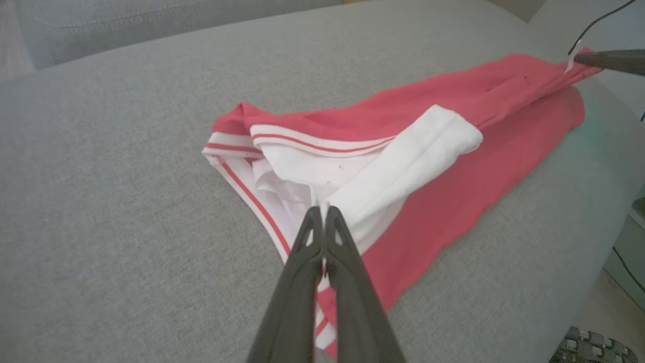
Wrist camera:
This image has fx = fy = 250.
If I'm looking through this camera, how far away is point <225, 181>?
18.4 cm
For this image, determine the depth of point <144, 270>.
14.9 cm
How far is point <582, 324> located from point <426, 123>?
25.5 cm
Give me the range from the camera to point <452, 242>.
20.1 cm
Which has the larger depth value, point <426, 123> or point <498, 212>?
Point <498, 212>
